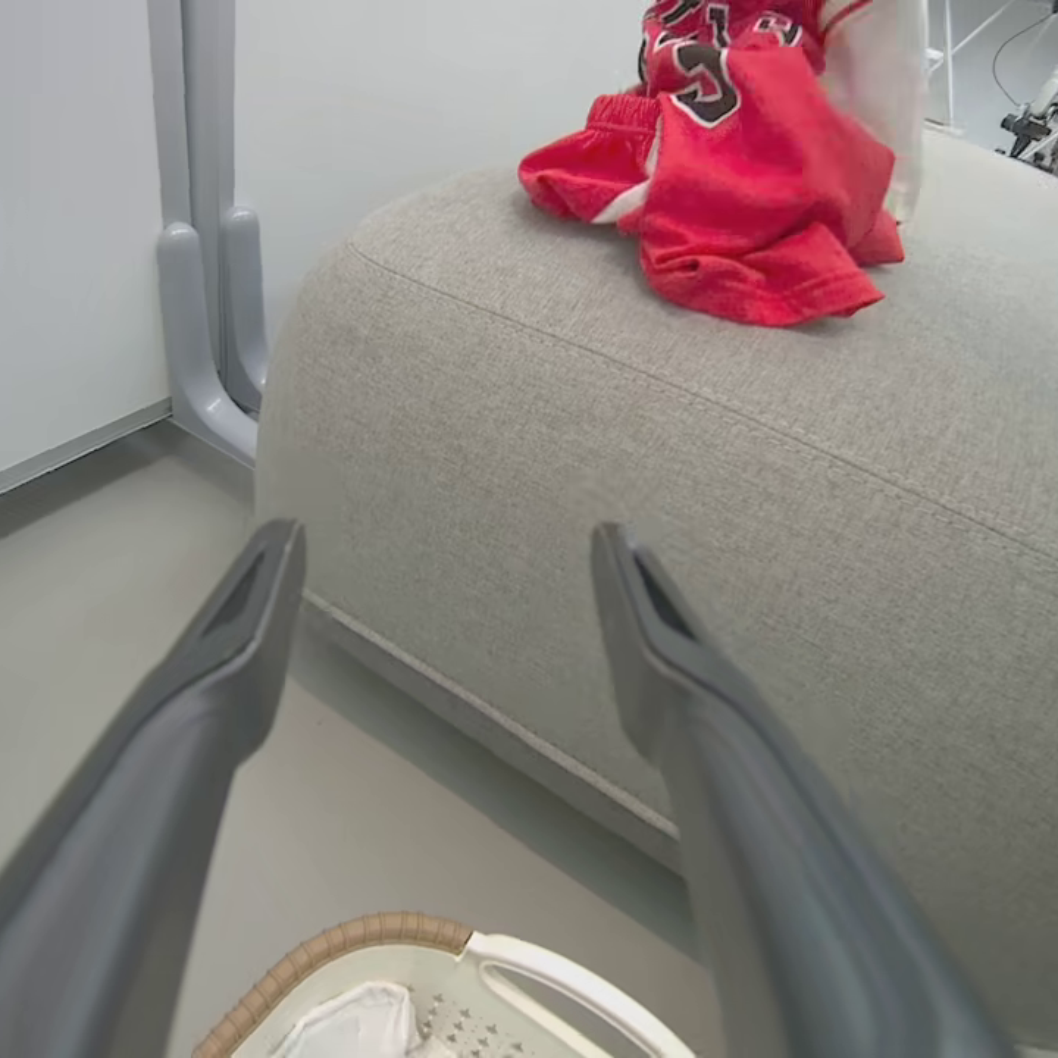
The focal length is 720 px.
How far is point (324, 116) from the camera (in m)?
0.663
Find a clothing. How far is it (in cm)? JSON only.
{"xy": [750, 206], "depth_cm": 31.5}
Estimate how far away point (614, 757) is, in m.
0.362
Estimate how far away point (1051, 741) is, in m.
0.265
